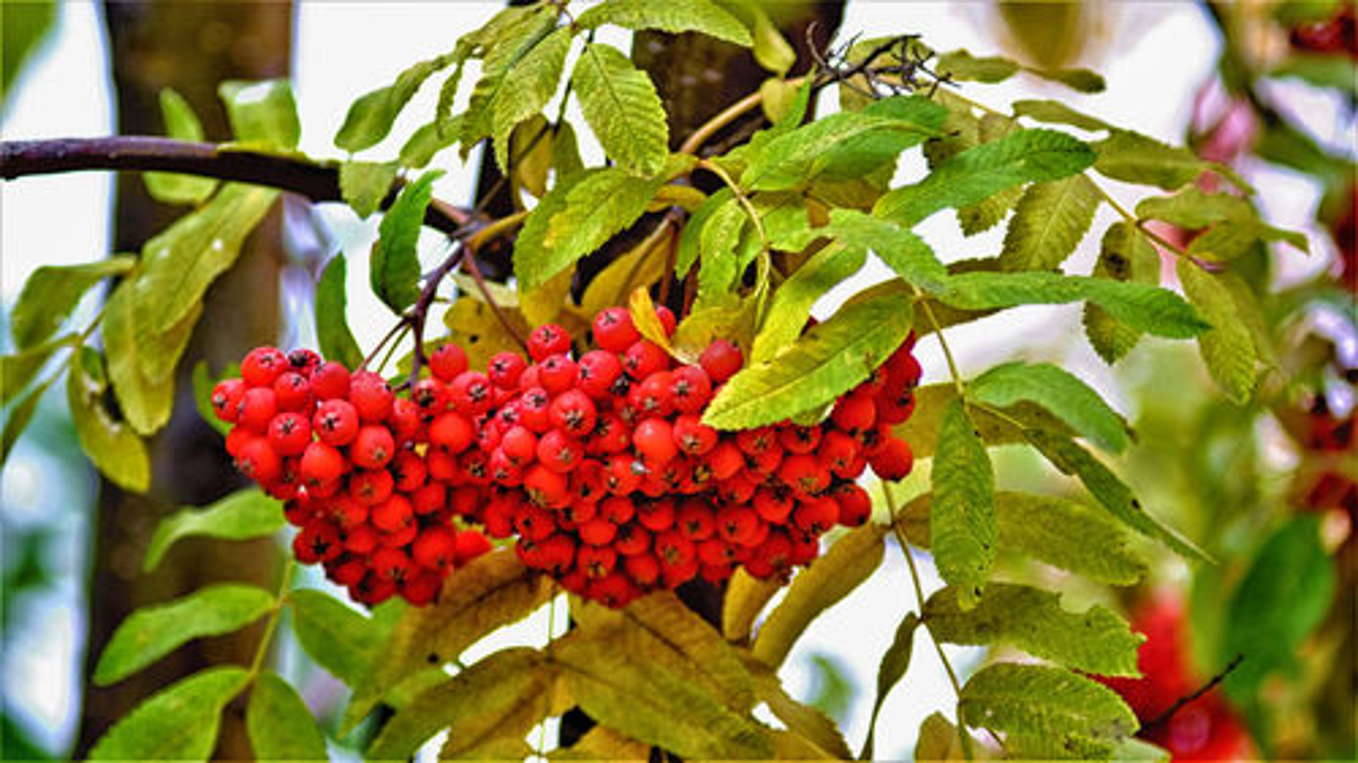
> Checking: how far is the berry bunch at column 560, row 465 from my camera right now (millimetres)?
The camera is 452 millimetres from the berry bunch at column 560, row 465.
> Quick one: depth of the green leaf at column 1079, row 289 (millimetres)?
428 millimetres or so.
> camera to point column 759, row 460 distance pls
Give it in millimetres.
Estimated at 443 millimetres.
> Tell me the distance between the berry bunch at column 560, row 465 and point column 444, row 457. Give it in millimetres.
It's about 36 millimetres.
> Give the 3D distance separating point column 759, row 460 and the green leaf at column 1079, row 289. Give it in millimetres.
approx 69 millimetres
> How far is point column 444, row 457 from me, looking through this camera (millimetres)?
That's 478 millimetres.
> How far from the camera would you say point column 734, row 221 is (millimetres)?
Depth: 447 millimetres.
